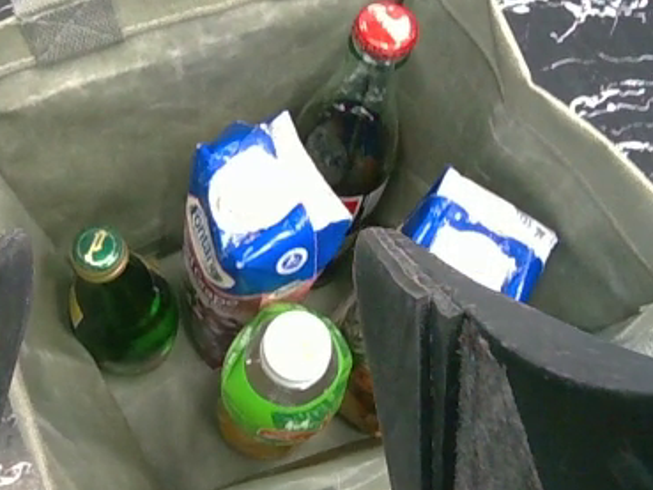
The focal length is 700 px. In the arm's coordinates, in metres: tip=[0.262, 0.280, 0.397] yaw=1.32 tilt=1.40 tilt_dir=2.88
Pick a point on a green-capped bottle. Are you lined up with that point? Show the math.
Green-capped bottle: pixel (285, 375)
Where the gripper would land if lowered straight down: (197, 457)
Offset right in the image ≈ 0.037 m
Offset up in the image ≈ 0.007 m
Image right, in the arm's axes = (cos(yaw), sin(yaw)) = (cos(1.32), sin(1.32)) = (0.248, 0.969)
Image up, in the arm's axes = (-sin(yaw), cos(yaw)) = (-0.969, 0.248)
Move = offset right × image right + offset up × image up = 0.037 × (0.248, 0.969) + 0.007 × (-0.969, 0.248) = (0.002, 0.038) m
Target = tip + move = (0.262, 0.280) + (0.002, 0.038) = (0.264, 0.318) m
Length of the move = √(0.002² + 0.038²) = 0.038 m
Lined up (within 0.02 m)? 0.038 ≥ 0.02, so no
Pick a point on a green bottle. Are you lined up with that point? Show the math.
Green bottle: pixel (122, 306)
Where the gripper would land if lowered straight down: (197, 457)
Offset right in the image ≈ -0.043 m
Offset up in the image ≈ 0.065 m
Image right, in the arm's axes = (cos(yaw), sin(yaw)) = (cos(1.32), sin(1.32)) = (0.248, 0.969)
Image up, in the arm's axes = (-sin(yaw), cos(yaw)) = (-0.969, 0.248)
Move = offset right × image right + offset up × image up = -0.043 × (0.248, 0.969) + 0.065 × (-0.969, 0.248) = (-0.074, -0.026) m
Target = tip + move = (0.262, 0.280) + (-0.074, -0.026) = (0.188, 0.254) m
Length of the move = √((-0.074)² + (-0.026)²) = 0.078 m
Lined up (within 0.02 m)? 0.078 ≥ 0.02, so no
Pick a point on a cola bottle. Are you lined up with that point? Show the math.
Cola bottle: pixel (347, 124)
Where the gripper would land if lowered straight down: (197, 457)
Offset right in the image ≈ 0.075 m
Offset up in the image ≈ 0.131 m
Image right, in the arm's axes = (cos(yaw), sin(yaw)) = (cos(1.32), sin(1.32)) = (0.248, 0.969)
Image up, in the arm's axes = (-sin(yaw), cos(yaw)) = (-0.969, 0.248)
Move = offset right × image right + offset up × image up = 0.075 × (0.248, 0.969) + 0.131 × (-0.969, 0.248) = (-0.108, 0.105) m
Target = tip + move = (0.262, 0.280) + (-0.108, 0.105) = (0.154, 0.385) m
Length of the move = √((-0.108)² + 0.105²) = 0.151 m
Lined up (within 0.02 m)? 0.151 ≥ 0.02, so no
